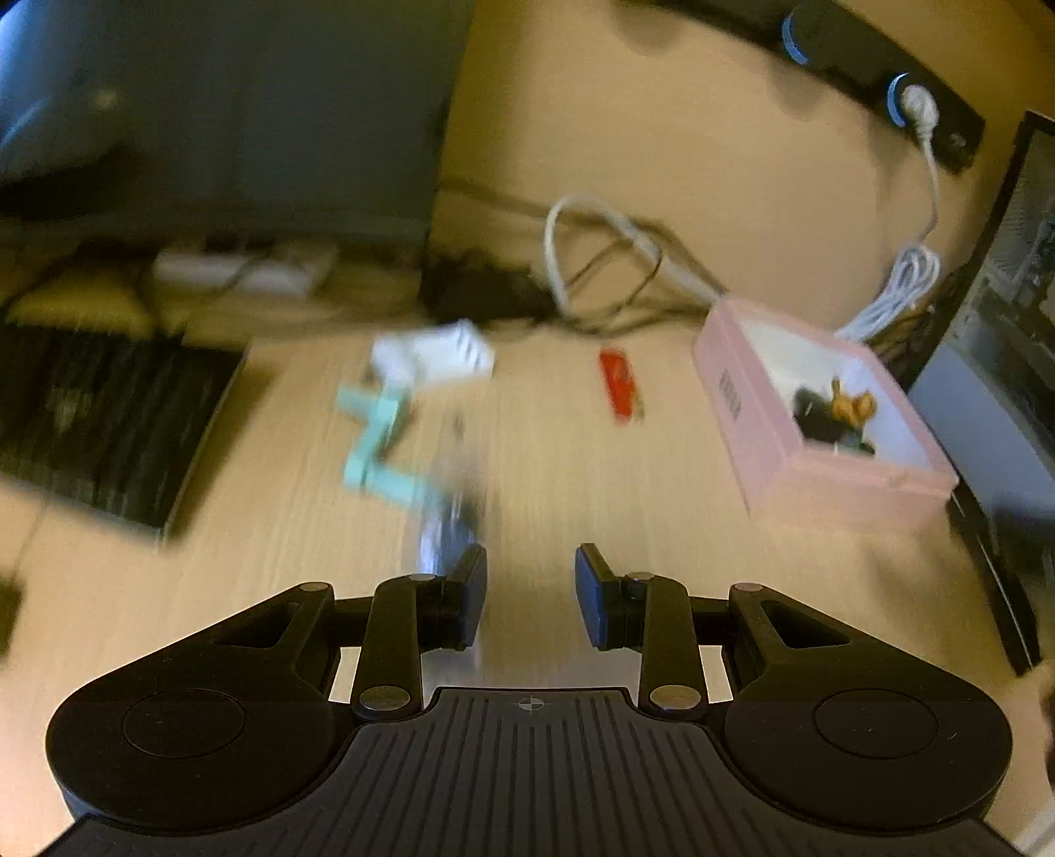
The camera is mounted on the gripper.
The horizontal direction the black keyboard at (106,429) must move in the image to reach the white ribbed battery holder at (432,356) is right.
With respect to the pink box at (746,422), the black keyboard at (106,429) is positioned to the left in the frame.
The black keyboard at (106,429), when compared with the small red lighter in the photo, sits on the left.
